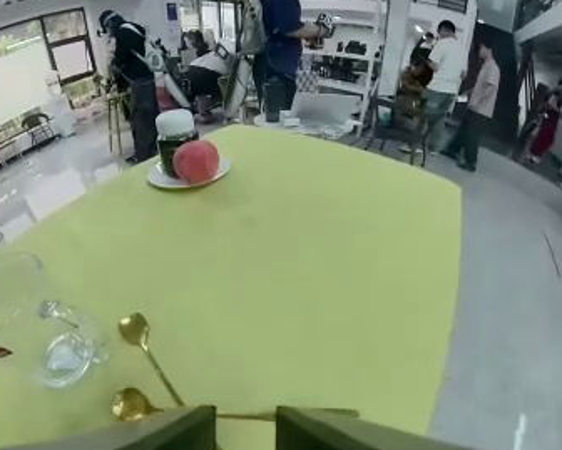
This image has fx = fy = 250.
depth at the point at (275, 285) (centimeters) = 24
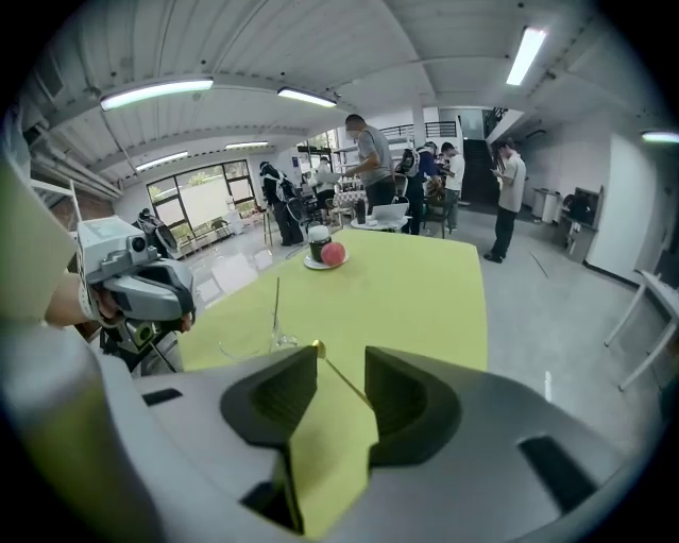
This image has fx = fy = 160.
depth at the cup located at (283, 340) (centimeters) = 28
